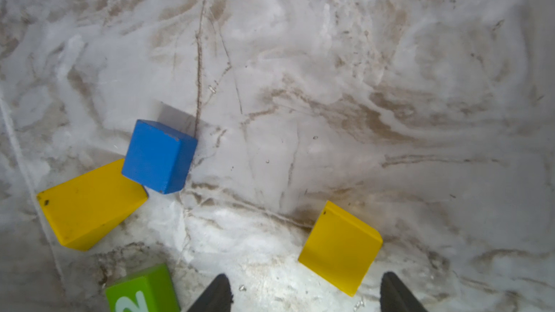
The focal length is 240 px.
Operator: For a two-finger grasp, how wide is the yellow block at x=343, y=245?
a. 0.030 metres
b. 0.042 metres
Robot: a.
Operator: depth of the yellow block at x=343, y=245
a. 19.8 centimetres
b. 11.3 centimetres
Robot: b.
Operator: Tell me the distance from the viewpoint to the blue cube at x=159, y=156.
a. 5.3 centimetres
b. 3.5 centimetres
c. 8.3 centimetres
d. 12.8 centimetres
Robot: d.
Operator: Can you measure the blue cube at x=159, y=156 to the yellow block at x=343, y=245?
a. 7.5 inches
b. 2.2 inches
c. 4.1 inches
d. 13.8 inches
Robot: c.
